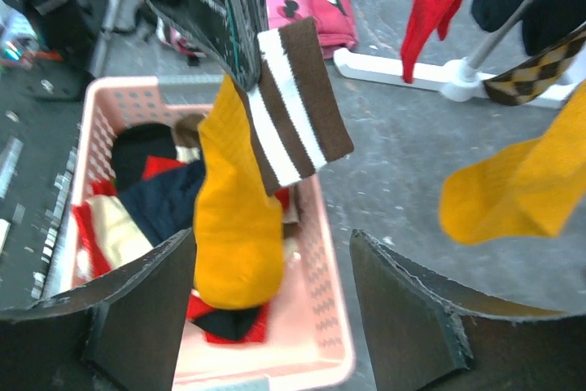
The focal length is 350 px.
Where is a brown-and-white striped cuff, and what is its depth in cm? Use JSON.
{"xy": [300, 138], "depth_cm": 17.9}
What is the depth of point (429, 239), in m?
0.407
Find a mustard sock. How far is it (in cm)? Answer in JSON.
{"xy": [238, 226], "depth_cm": 31.1}
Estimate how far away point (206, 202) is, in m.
0.299
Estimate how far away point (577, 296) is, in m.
0.397
